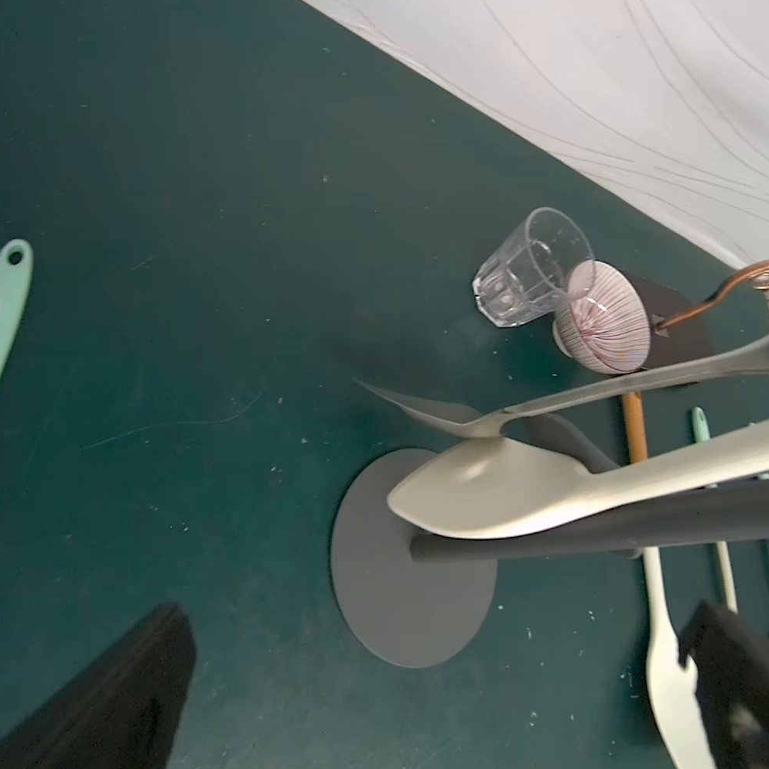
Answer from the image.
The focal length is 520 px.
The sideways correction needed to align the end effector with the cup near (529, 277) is 7.6 centimetres to the right.
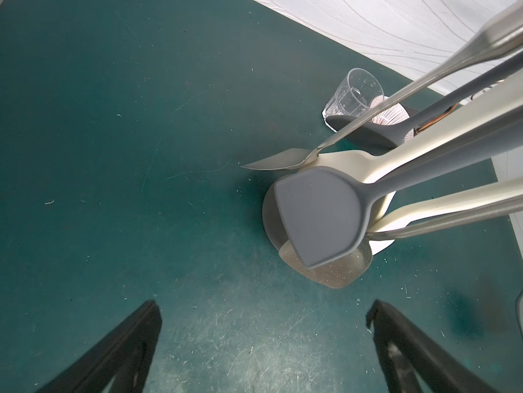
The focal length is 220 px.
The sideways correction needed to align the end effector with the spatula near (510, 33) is 12.4 centimetres to the right.
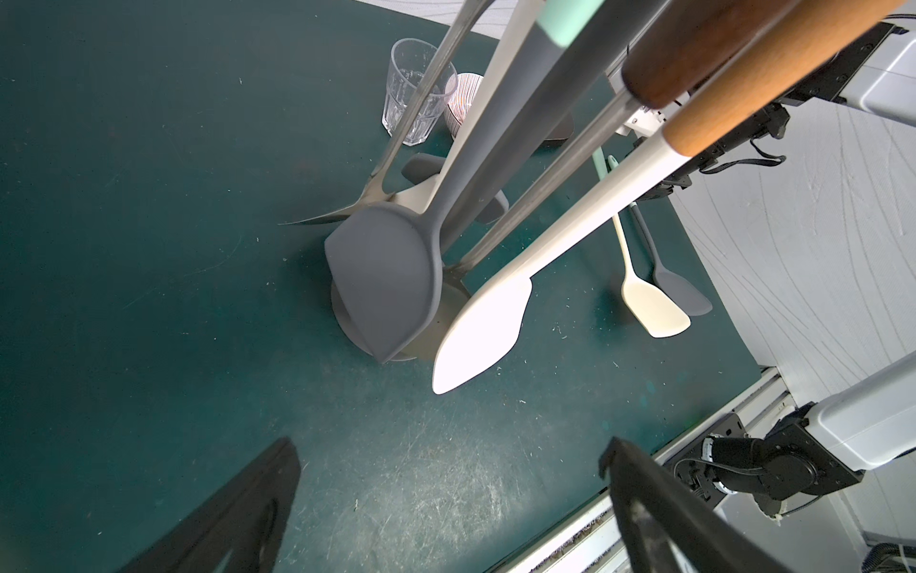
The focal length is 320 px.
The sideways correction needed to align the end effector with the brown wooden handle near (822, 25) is 7.7 centimetres to the right.
